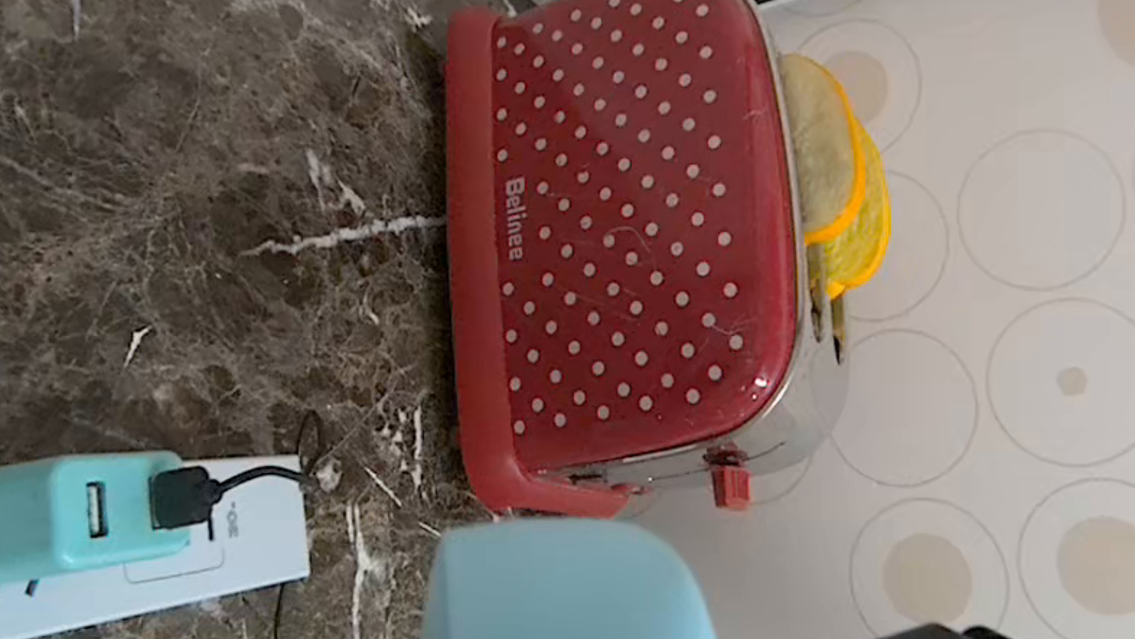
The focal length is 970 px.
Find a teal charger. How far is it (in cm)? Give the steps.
Pixel: (59, 514)
Edge pixels: (63, 458), (81, 570)
Apparent span = √((81 - 63)² + (570 - 458)²) = 113 px
Real span ≈ 2.5 cm
Depth = focal length × real span / apparent span = 970 × 2.5 / 113 = 21.5 cm
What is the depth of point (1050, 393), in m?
0.649
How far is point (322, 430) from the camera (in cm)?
43.0
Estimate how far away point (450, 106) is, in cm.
54.8
